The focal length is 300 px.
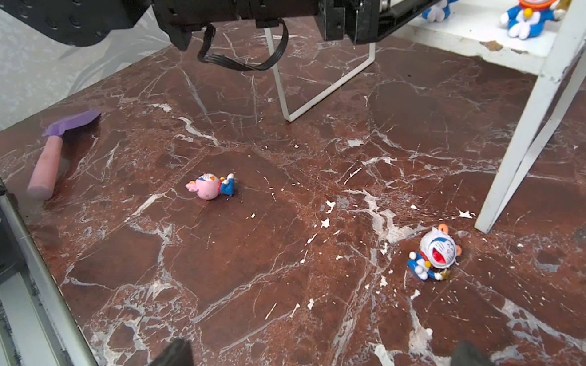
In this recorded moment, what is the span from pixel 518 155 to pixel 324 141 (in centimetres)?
23.4

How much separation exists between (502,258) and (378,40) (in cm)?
21.4

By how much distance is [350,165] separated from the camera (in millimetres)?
366

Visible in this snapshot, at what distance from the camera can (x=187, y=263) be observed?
0.320m

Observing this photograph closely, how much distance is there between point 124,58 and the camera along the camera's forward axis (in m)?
0.723

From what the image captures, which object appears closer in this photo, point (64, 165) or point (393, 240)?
point (393, 240)

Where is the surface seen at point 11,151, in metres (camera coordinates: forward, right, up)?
(0.527, -0.453, 0.049)

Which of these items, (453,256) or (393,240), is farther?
(393,240)

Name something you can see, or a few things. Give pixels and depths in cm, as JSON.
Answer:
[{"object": "pink figurine", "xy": [208, 186], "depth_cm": 35.3}]

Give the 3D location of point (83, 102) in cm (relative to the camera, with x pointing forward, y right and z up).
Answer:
(59.9, -38.9, 14.3)

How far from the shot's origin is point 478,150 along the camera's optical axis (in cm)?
34.2

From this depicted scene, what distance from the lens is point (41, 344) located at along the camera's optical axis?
293mm

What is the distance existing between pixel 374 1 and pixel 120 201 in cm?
36.9

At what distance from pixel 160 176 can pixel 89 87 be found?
1.188 feet

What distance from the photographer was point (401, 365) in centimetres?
22.2

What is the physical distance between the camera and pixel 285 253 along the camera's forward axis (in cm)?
30.4

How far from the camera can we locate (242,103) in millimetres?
501
